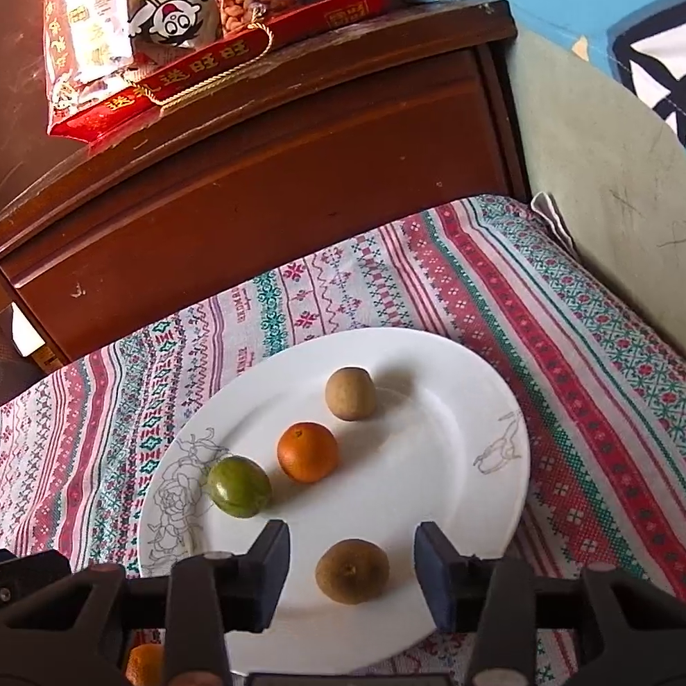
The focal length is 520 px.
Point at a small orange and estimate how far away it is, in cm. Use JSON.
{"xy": [306, 447], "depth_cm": 24.6}
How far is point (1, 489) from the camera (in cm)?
37.3
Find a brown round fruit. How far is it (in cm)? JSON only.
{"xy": [352, 573], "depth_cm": 18.9}
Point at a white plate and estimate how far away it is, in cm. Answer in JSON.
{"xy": [441, 450], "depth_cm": 24.2}
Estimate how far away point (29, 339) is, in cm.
56.4
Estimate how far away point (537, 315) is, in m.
0.281
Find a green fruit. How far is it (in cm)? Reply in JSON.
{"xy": [236, 485], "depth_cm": 23.7}
